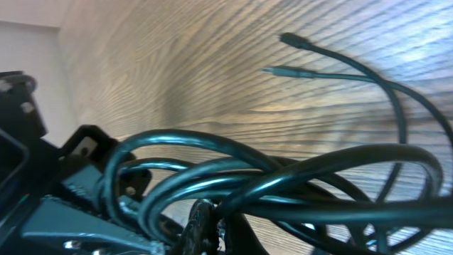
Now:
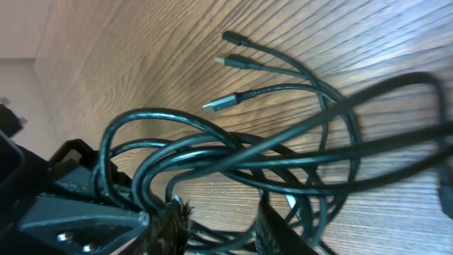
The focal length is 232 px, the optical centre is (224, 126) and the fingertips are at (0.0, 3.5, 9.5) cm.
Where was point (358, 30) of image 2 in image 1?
[436, 36]
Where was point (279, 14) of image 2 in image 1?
[339, 9]
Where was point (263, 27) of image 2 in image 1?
[318, 21]
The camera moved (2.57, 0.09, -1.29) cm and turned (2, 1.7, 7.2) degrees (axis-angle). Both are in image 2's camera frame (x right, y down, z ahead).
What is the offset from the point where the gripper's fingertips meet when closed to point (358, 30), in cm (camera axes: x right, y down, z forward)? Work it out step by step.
In image 1: (436, 36)
Lens distortion: small
Corrected for the turn = (436, 36) rotated by (-2, -1.7, -7.2) degrees = (409, 23)
Shift in x = 409 - 358 = 51 px
Pixels from centre = 409 - 224 = 185 px
Depth = (focal length * move right - pixels from centre * move ahead) / shift = (232 * 2.57 - 185 * (-1.29)) / 51 = (596.24 - (-238.65)) / 51 = 834.89 / 51 = 16.4 cm
Right of the camera ≈ 9.6 cm
Down from the camera ≈ -6.9 cm
From the fingertips = (right, down, depth) - fingertips = (9.6, -6.9, 16.4) - (0.0, 3.5, 9.5) = (9.6, -10.4, 6.9) cm
Between the fingers? no
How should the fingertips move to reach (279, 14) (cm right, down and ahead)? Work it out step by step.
In image 1: (339, 9)
Lens distortion: small
Corrected for the turn = (339, 9) rotated by (-2, -1.7, -7.2) degrees = (314, 8)
Shift in x = 314 - 279 = 35 px
Pixels from centre = 314 - 224 = 90 px
Depth = (focal length * move right - pixels from centre * move ahead) / shift = (232 * 2.57 - 90 * (-1.29)) / 35 = (596.24 - (-116.1)) / 35 = 712.34 / 35 = 20.4 cm
Right of the camera = (x - centre x) * depth / focal length = (279 - 224) * 20.4 / 232 = 4.8 cm
Down from the camera = (y - centre y) * depth / focal length = (14 - 126) * 20.4 / 232 = -9.8 cm
From the fingertips = (right, down, depth) - fingertips = (4.8, -9.8, 20.4) - (0.0, 3.5, 9.5) = (4.8, -13.3, 10.9) cm
Between the fingers? no
